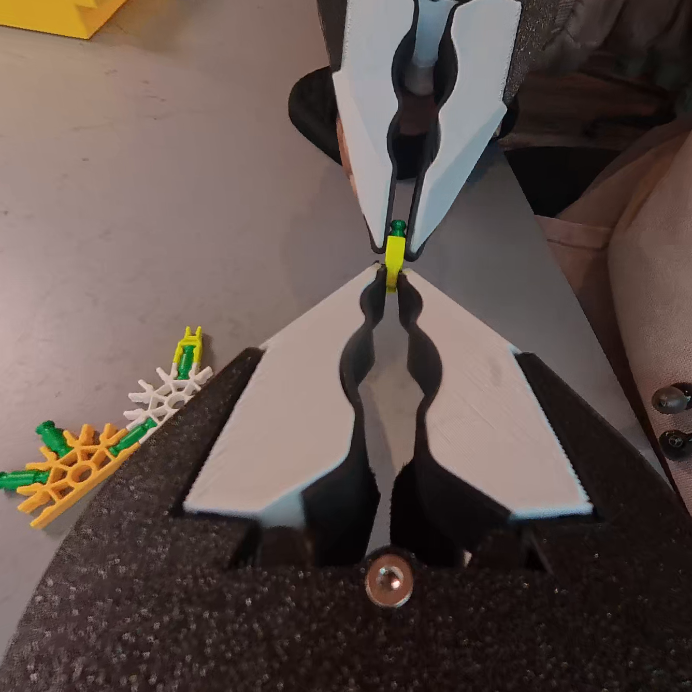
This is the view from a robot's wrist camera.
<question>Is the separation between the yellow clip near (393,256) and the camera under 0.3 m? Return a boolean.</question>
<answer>True</answer>
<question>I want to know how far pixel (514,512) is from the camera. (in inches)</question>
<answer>2.5 in</answer>
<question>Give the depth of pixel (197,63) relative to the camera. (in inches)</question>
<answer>13.1 in</answer>
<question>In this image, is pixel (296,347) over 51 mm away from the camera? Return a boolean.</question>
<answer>True</answer>
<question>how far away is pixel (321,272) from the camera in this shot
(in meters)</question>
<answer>0.232 m</answer>
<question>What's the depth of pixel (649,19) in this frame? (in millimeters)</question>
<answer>254 mm</answer>
